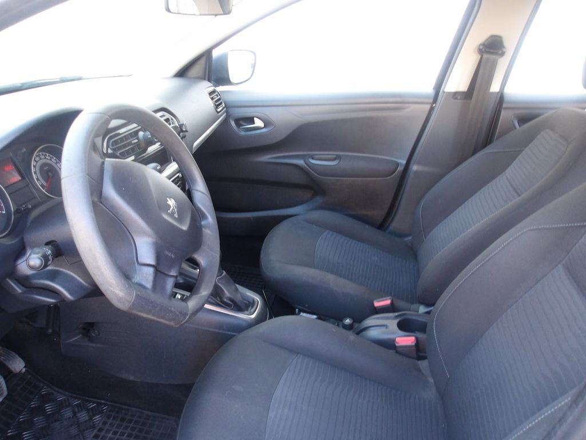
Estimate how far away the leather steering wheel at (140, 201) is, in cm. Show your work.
Edge pixels: (107, 104), (176, 326)
Actual size ≈ 39.2 cm
Apparent size = √((176 − 107)² + (326 − 104)²) = 232 px
Focal length ≈ 460 px
Distance from the camera = focal length × actual size ÷ apparent size = 460 × 39.2 ÷ 232 = 77.7 cm
